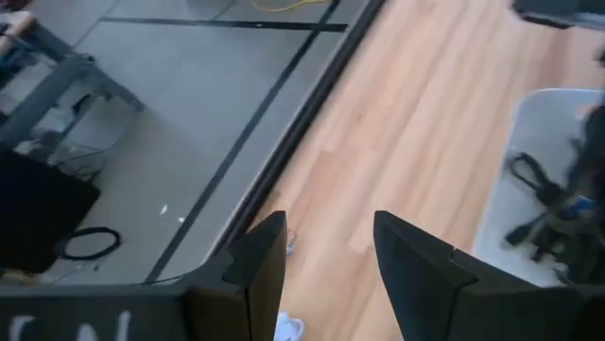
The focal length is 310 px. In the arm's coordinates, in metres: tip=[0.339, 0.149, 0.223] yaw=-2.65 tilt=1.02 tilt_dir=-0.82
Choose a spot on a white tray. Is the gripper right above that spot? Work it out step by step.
White tray: pixel (551, 109)
Spot straight below the gripper: (413, 326)
Gap right in the image ~ 0.157 m
Gap up in the image ~ 0.151 m
Image right, in the arm's axes = (cos(yaw), sin(yaw)) = (cos(-2.65), sin(-2.65)) = (-0.882, -0.472)
Image up, in the arm's axes = (-sin(yaw), cos(yaw)) = (0.472, -0.882)
Move = gap right * image right + gap up * image up = 0.157 * (-0.882, -0.472) + 0.151 * (0.472, -0.882) = (-0.067, -0.207) m
Goal = tip + move = (0.339, 0.149) + (-0.067, -0.207) = (0.272, -0.058) m
Length of the move = sqrt((-0.067)**2 + (-0.207)**2) = 0.218 m
Lined up (within 0.02 m)? 0.218 >= 0.02, so no
